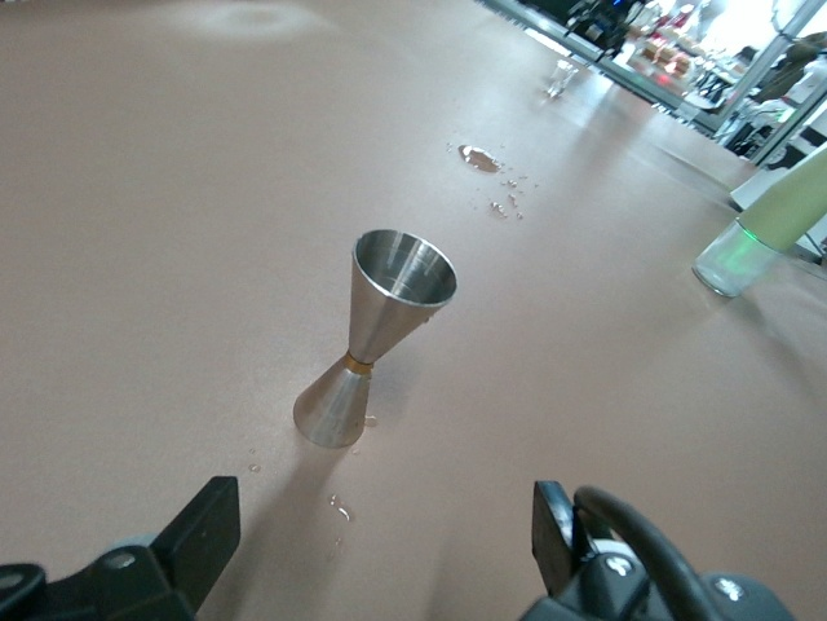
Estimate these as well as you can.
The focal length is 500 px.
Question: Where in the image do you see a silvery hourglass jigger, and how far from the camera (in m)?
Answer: column 375, row 338, 0.222 m

